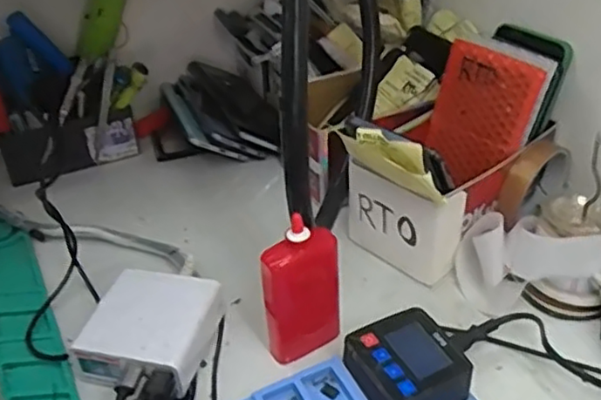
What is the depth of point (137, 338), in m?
0.477
